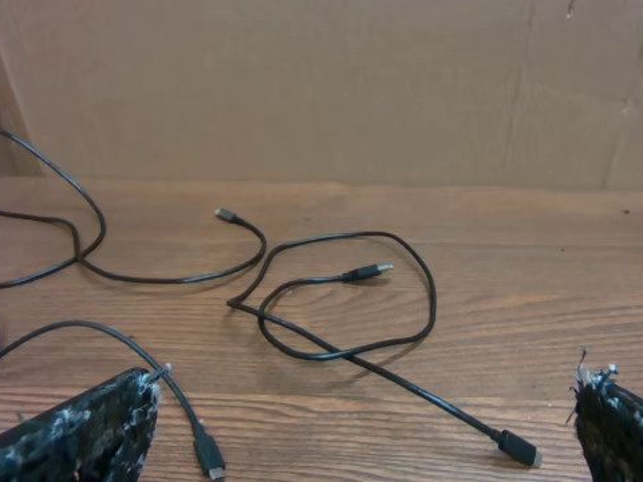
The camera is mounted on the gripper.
The straight-line distance between the gripper tips and the small plug @ (374,269) is 323 mm.
